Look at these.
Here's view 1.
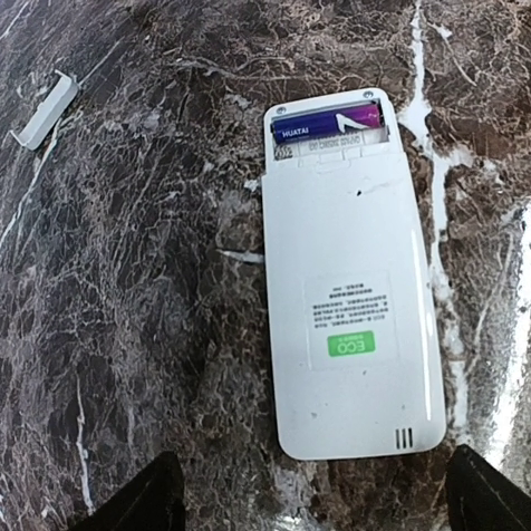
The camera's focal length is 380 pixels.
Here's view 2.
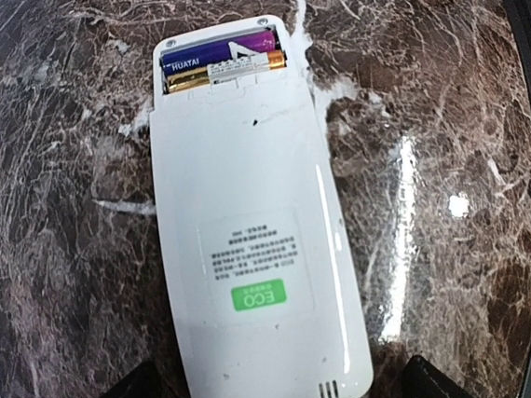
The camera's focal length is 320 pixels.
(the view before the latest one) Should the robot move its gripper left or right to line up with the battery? Right.
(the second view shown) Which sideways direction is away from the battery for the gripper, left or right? Right.
